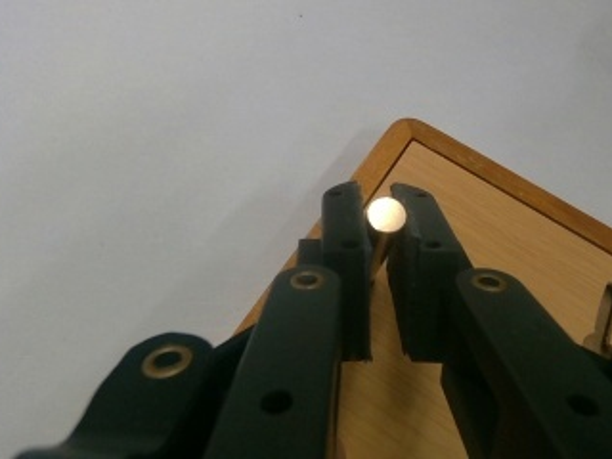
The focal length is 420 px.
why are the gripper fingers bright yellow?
They aren't, they're dark, nearly black.

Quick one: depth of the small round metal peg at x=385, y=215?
Depth: 3.7 inches.

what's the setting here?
A wooden board or tray with a raised rim sits on a plain pale surface.

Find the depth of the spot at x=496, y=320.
Maybe 2.4 inches.

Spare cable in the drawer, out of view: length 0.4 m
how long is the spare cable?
0.4 m

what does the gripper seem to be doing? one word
Grasping

